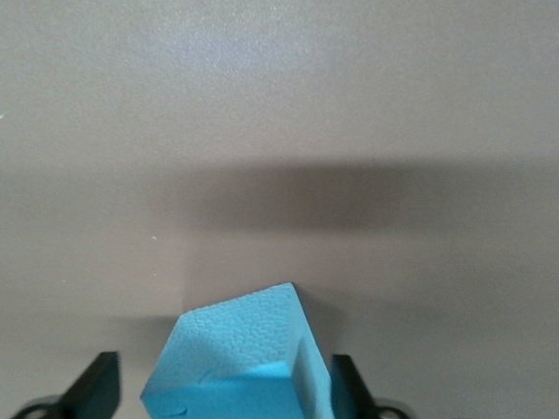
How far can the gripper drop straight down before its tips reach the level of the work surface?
The tips are 3.3 centimeters up.
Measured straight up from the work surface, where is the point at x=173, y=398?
It's 5.9 centimeters up.
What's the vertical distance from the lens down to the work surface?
It's 17.0 centimeters up.
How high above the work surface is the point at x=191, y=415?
Its height is 5.9 centimeters.
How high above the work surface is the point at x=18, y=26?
Its height is 0.0 centimeters.
